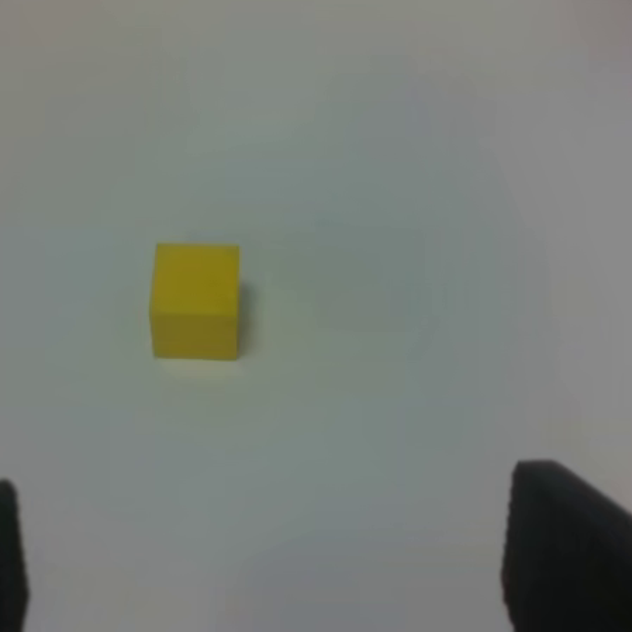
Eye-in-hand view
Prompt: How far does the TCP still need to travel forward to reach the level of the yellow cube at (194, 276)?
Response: Around 26.5 centimetres.

